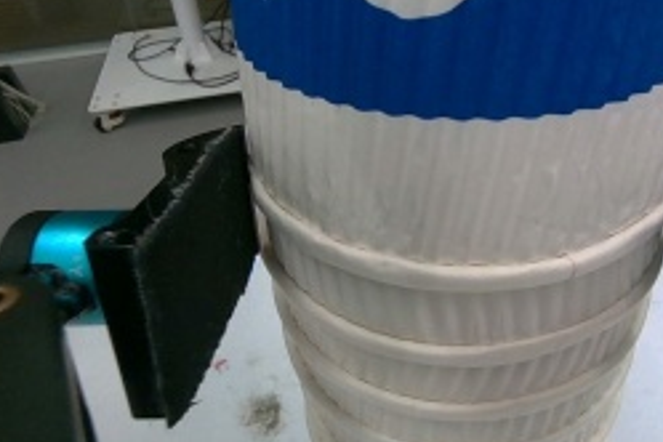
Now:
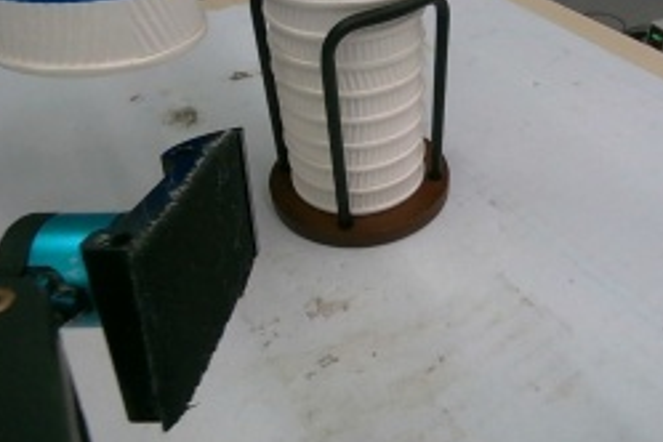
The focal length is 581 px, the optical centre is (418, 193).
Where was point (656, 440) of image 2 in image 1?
out of view
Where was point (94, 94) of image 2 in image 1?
hidden
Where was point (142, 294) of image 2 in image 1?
on the gripper
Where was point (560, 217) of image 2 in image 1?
out of view
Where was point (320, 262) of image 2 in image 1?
out of view
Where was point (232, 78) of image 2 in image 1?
hidden
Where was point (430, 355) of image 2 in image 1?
out of view
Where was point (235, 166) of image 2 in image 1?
on the gripper
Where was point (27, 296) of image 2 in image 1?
on the gripper
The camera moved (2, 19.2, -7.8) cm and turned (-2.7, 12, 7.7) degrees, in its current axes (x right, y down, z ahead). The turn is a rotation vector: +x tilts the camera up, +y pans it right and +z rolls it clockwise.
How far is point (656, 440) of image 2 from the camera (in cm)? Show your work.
Match in image 1: out of view, so can't triangulate
Depth: about 23.3 cm
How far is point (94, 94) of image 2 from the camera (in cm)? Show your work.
Match in image 1: hidden, so can't triangulate
Depth: about 44.0 cm
